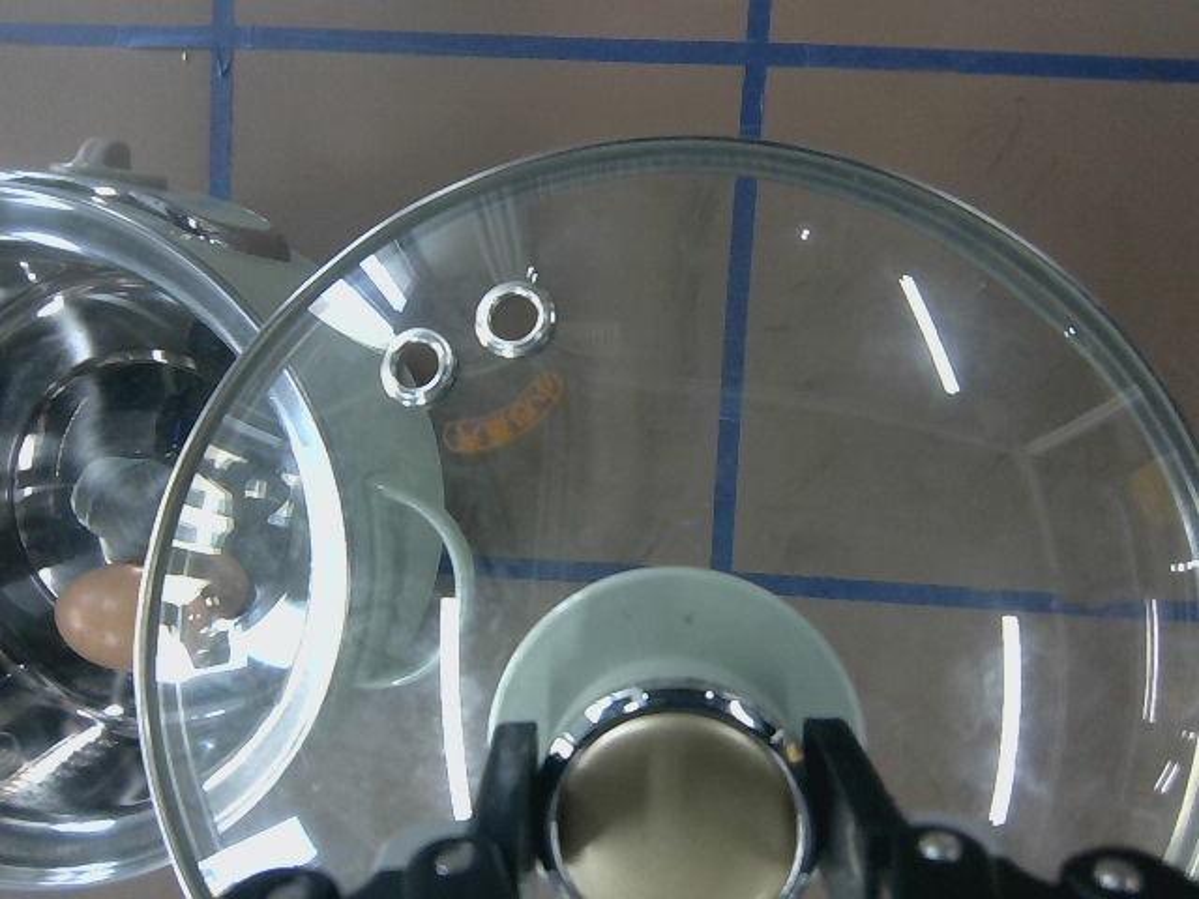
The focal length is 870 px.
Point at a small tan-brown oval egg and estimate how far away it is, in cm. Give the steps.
Position in the image: (98, 604)
Edges: (91, 661), (100, 566)
Span in pixels = sqrt((100 - 91)^2 + (661 - 566)^2) = 95 px
True span: about 3.9 cm
Distance = focal length * true span / span in pixels = 870 * 3.9 / 95 = 35.7 cm
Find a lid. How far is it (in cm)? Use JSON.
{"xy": [735, 426], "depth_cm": 37.0}
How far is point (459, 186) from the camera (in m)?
0.197
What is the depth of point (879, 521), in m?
0.388
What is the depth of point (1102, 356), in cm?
20.4
